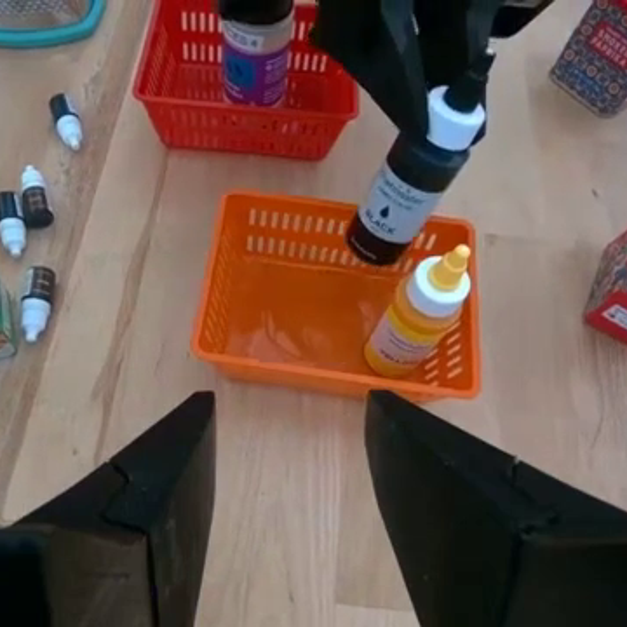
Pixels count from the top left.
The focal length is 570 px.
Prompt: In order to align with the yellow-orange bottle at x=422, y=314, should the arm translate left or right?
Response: right

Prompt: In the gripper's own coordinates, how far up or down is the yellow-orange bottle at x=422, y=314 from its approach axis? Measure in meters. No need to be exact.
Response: 0.04 m down

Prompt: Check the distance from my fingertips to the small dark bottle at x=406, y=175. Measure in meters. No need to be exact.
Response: roughly 0.19 m

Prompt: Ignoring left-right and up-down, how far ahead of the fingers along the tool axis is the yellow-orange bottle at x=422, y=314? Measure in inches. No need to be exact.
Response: roughly 6 in

